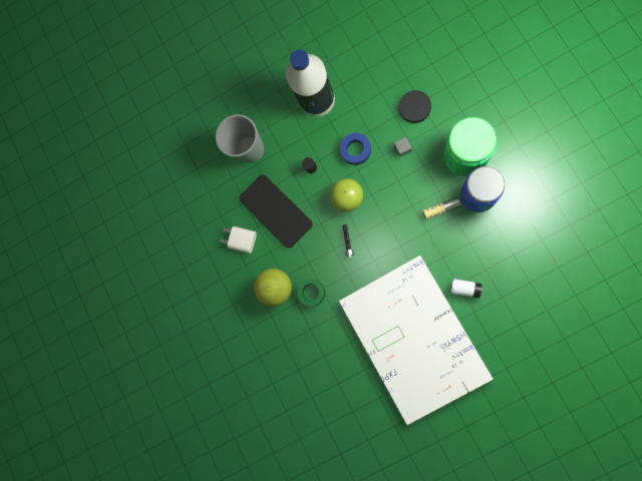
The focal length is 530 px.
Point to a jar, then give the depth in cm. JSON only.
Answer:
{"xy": [483, 188], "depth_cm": 87.3}

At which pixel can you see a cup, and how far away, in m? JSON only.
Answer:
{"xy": [240, 138], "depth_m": 1.037}

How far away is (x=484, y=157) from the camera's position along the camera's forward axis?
2.867 feet

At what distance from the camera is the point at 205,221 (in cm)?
104.4

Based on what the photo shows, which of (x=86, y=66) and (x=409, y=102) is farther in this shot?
(x=86, y=66)

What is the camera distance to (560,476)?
89.2 centimetres

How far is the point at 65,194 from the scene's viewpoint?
43.28 inches

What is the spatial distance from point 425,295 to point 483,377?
16.8 centimetres

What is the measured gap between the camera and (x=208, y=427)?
0.997m

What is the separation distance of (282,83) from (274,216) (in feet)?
0.877

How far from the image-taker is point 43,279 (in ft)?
3.562

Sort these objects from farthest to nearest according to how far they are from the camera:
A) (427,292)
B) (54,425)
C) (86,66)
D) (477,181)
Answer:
(86,66), (54,425), (427,292), (477,181)

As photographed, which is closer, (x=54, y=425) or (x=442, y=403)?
(x=442, y=403)

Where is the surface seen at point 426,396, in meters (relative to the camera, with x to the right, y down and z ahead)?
(0.183, 0.270, 0.923)

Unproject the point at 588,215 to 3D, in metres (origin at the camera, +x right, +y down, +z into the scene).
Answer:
(0.467, -0.043, 0.932)

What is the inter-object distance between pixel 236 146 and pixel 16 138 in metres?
0.492

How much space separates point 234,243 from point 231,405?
0.303 meters

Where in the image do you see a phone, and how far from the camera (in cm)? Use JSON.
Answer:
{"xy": [276, 210], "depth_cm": 101.5}

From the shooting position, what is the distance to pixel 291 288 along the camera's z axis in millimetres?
972

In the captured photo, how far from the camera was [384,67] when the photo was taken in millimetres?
1021
